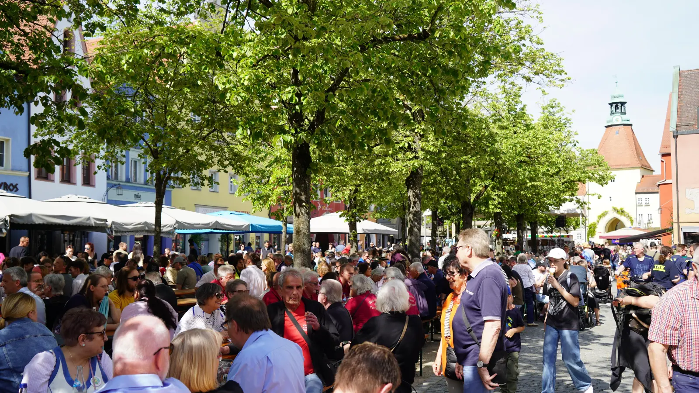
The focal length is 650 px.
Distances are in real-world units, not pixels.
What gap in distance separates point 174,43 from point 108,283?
16.0ft

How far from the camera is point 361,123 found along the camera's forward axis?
37.2ft

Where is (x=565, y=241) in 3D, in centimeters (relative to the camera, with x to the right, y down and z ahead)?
(2168, 449, 6506)

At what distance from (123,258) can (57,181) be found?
17.4m

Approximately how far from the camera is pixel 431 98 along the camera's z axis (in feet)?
39.5

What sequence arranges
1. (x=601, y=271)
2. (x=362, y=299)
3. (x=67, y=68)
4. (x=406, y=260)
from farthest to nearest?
(x=601, y=271)
(x=406, y=260)
(x=67, y=68)
(x=362, y=299)

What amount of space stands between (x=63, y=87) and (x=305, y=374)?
227 inches

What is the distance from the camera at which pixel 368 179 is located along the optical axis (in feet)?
74.4

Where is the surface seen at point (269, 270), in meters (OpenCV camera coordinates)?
(-1.62, 1.48, 13.10)

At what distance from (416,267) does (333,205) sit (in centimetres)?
4845

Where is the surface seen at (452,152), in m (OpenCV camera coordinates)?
(3.38, -1.45, 21.23)

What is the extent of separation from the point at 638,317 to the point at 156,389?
4684mm

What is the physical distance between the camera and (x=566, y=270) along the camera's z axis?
856 centimetres

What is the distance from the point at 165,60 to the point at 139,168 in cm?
2381

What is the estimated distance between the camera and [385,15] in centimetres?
1073

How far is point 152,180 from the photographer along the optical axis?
19.9 metres

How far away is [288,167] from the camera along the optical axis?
79.5 ft

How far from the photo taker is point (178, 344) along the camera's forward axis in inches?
141

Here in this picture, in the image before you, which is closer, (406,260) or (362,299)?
(362,299)

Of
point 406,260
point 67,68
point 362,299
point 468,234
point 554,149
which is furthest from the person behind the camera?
point 554,149

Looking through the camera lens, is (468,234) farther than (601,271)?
No

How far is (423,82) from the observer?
12258 millimetres

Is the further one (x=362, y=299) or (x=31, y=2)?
(x=31, y=2)
